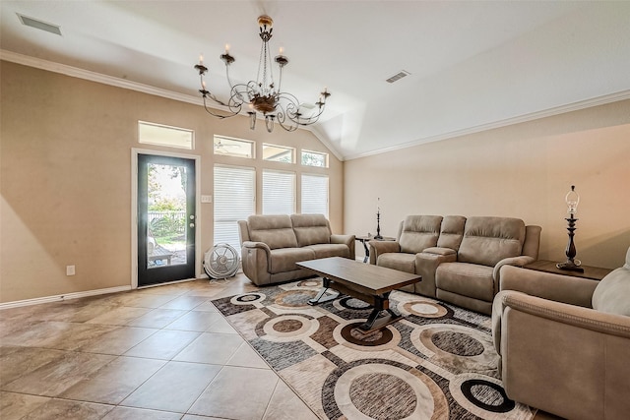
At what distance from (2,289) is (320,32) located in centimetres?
470

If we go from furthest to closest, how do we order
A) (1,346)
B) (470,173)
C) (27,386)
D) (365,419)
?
(470,173) → (1,346) → (27,386) → (365,419)

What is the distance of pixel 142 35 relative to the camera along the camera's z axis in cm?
278

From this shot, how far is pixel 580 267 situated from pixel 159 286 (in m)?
5.19

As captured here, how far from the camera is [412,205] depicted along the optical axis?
16.1 ft

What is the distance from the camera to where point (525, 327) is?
4.82ft

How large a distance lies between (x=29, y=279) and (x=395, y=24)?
513 cm

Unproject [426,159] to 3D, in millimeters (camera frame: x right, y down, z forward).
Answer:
(2077, -933, 4746)

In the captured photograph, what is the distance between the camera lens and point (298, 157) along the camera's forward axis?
5590mm

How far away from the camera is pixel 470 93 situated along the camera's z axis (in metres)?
3.54

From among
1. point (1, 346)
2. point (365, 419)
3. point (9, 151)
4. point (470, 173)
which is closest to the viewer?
point (365, 419)

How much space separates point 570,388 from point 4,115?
571 centimetres

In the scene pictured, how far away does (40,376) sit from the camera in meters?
1.83

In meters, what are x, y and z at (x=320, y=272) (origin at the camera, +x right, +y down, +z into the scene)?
(0.06, 0.73, 2.95)

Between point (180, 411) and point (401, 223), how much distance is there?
4.00 m

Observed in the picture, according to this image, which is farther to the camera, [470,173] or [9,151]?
[470,173]

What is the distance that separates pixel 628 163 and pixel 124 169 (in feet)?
20.8

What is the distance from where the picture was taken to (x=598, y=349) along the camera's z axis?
1.28 meters

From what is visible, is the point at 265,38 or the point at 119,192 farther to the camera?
the point at 119,192

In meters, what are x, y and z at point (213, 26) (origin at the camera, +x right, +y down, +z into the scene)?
(-1.04, -1.87, 2.60)

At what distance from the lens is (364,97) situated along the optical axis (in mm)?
4246

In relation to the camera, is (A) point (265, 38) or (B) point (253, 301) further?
(B) point (253, 301)

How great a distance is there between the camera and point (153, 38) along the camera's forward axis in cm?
282
